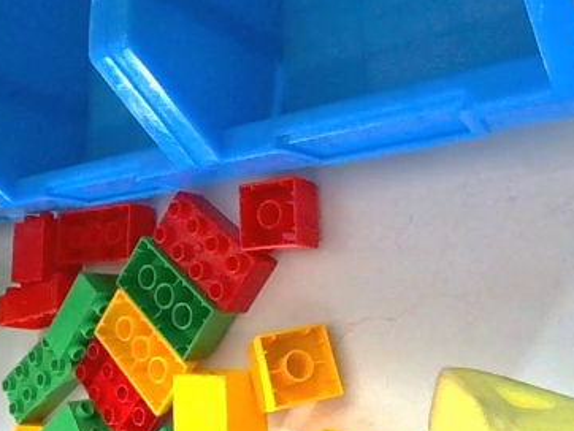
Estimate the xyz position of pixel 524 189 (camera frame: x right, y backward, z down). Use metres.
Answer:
(0.091, -0.255, -0.011)

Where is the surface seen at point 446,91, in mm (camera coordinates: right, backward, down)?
(53, -218, -42)

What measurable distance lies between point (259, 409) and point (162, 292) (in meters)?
0.077

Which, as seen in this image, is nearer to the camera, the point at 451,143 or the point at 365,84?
the point at 451,143

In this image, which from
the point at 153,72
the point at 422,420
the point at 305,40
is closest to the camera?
the point at 153,72

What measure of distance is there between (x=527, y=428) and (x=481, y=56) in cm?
21.6

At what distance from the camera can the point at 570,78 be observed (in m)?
0.196

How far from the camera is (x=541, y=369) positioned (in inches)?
9.67

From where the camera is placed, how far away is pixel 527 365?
0.248 meters

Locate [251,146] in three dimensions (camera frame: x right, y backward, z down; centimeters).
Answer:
(-1.5, -25.7, -2.9)

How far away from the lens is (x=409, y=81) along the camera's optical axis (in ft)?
0.922

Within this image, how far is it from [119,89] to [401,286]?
14.4 cm

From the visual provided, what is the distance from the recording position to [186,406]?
0.292m

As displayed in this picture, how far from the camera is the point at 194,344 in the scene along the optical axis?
0.306m

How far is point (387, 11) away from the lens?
11.44 inches

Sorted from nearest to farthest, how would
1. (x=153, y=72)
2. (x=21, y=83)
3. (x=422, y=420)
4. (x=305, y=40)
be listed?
(x=153, y=72) → (x=422, y=420) → (x=305, y=40) → (x=21, y=83)

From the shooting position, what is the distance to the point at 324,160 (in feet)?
0.891

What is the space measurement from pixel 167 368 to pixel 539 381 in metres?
0.168

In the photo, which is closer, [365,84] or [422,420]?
[422,420]

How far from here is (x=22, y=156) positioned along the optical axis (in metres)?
0.345

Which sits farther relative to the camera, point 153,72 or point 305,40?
point 305,40

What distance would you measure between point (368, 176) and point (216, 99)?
7.9 centimetres

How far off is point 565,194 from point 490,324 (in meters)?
0.057
